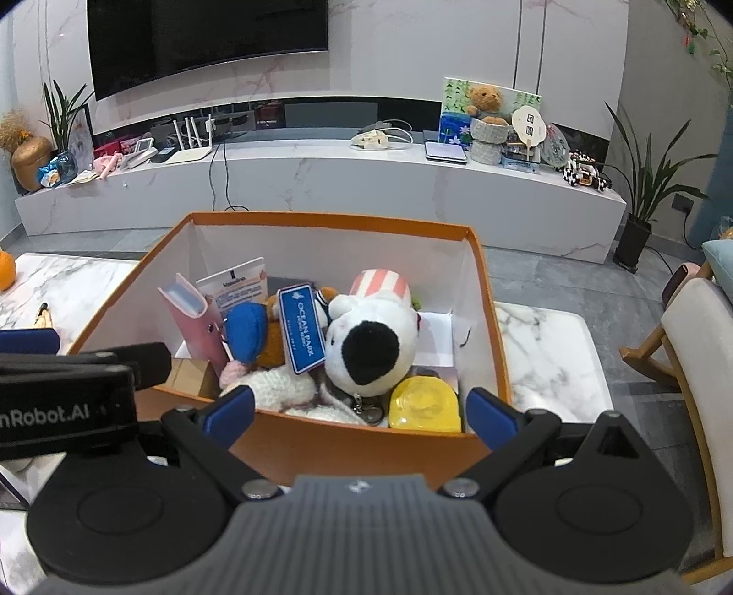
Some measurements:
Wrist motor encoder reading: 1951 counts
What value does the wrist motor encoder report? The wrist motor encoder reports 1951 counts.
What's the distance to the black nose at (367, 348) from the camera position? A rough figure will do. 221 mm
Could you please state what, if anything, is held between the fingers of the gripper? The gripper does not appear to be holding anything.
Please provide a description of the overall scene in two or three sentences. The photo shows a living room with a marble-patterned table in the foreground, a long low cabinet beneath a dark wall-mounted screen, and potted plants towards either side. An open box with an orange-brown exterior and a white interior holds plush toys and other small items. Parts of a black gripper are visible along the lower edge of the view.
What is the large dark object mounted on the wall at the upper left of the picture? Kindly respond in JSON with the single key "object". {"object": "television"}
